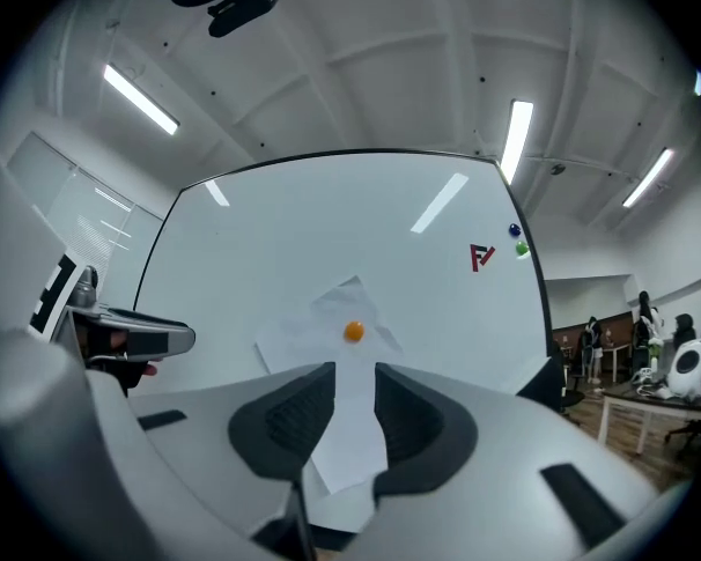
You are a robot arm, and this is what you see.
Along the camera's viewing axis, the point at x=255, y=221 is 389 mm out.
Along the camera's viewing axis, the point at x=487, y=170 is 358 mm out.
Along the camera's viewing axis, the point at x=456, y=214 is 323 mm out.
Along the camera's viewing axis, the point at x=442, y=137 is 1943 mm out.
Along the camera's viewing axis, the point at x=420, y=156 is 396 mm out.
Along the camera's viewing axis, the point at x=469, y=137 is 1801 mm out.
